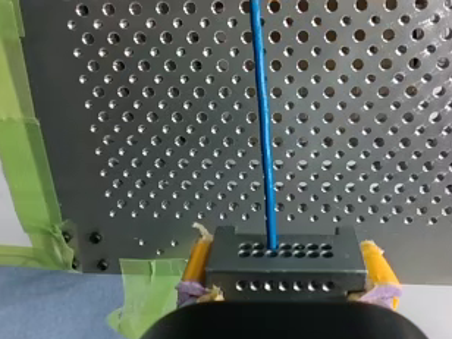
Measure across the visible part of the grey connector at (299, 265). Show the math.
Real size ≈ 4.0 cm
Endpoints: (207, 264), (363, 266)
Apparent size = √((363 − 207)² + (266 − 264)²) = 156 px
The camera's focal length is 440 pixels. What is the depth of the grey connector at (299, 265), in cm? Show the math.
Depth = focal length × real size ÷ apparent size = 440 × 4.0 ÷ 156 = 11.3 cm
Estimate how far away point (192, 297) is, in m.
0.113
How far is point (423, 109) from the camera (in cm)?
33.4
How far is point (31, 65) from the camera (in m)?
0.344
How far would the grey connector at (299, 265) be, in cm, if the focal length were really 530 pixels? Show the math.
Depth = focal length × real size ÷ apparent size = 530 × 4.0 ÷ 156 = 13.6 cm
